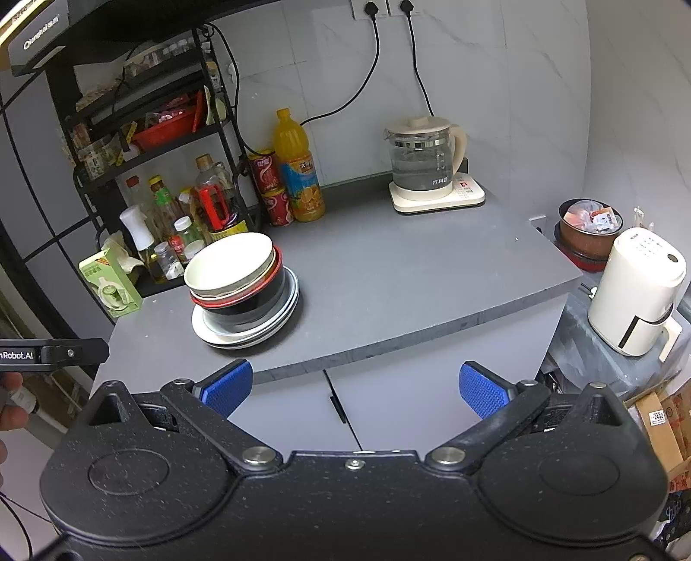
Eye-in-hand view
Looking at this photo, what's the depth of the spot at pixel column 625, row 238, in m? 0.572
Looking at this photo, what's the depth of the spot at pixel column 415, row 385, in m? 0.542
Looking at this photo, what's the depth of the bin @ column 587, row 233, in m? 0.747
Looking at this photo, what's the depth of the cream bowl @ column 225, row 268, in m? 0.477
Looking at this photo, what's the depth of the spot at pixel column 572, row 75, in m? 0.668
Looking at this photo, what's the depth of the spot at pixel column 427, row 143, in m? 0.585
